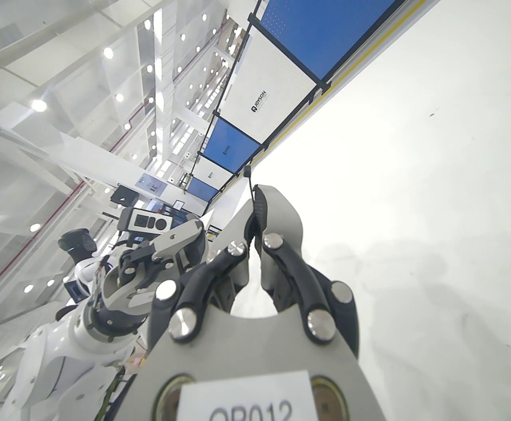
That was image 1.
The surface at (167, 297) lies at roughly 6.4 centimetres from the camera.
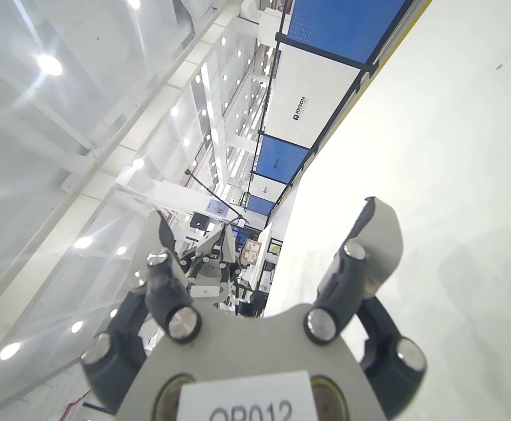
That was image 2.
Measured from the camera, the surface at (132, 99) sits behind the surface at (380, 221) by 421.2 centimetres.
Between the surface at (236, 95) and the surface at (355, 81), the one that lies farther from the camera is the surface at (236, 95).
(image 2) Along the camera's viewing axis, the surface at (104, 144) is 397.1 centimetres out.
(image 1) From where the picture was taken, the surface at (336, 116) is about 34.6 centimetres away.
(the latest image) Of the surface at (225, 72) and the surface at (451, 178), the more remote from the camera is the surface at (225, 72).
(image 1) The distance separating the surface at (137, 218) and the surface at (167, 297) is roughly 24.4 centimetres.
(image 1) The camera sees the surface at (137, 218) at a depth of 25.9 centimetres.
